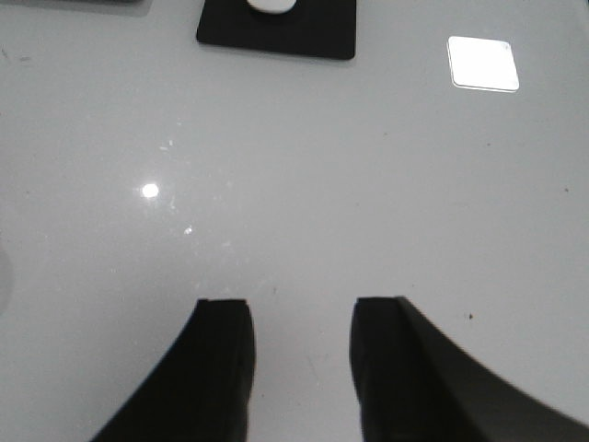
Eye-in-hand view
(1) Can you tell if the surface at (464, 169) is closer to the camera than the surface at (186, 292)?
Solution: no
